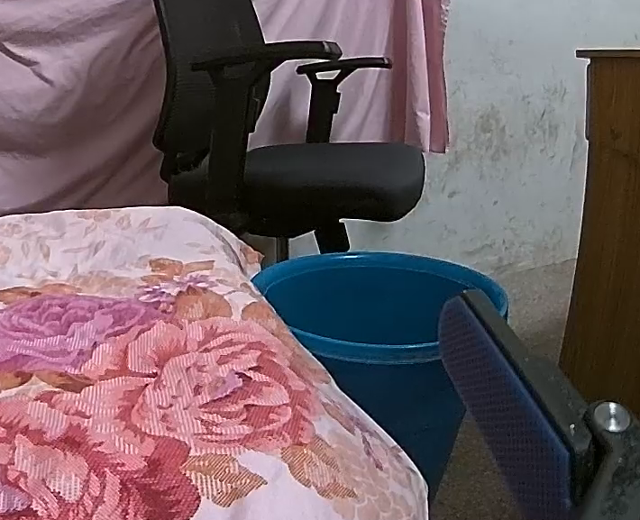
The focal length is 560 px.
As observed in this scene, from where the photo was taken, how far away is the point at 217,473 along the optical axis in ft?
0.732

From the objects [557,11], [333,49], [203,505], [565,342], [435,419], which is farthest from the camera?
[557,11]

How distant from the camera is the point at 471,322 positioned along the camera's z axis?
4.11 inches

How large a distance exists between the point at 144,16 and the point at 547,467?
1329 millimetres

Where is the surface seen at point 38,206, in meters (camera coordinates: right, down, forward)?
(-0.665, -0.111, 1.193)

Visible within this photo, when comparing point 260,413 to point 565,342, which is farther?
point 565,342

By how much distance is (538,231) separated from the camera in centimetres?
185.0

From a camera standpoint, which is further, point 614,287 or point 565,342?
point 565,342

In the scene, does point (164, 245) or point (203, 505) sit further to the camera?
point (164, 245)

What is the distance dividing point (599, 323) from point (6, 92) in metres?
1.332

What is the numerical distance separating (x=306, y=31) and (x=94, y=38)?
54.2 centimetres

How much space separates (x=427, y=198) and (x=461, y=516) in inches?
40.31

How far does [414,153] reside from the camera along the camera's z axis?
1.165 metres

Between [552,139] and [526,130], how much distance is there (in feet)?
0.421

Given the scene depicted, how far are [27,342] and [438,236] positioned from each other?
4.909 feet

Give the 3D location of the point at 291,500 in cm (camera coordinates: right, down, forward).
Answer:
(-0.7, 10.3, 22.0)

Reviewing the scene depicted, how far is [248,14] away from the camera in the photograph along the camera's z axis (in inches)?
46.63

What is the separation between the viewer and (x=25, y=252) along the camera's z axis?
1.607ft

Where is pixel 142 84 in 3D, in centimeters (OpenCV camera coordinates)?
(-41.2, -41.0, 120.3)

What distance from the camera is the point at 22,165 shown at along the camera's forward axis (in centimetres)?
115.9

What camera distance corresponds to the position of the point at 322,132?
4.283 ft

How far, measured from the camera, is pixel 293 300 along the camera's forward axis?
0.634m

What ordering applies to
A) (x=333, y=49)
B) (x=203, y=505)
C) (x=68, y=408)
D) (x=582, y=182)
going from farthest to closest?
(x=582, y=182) > (x=333, y=49) > (x=68, y=408) > (x=203, y=505)
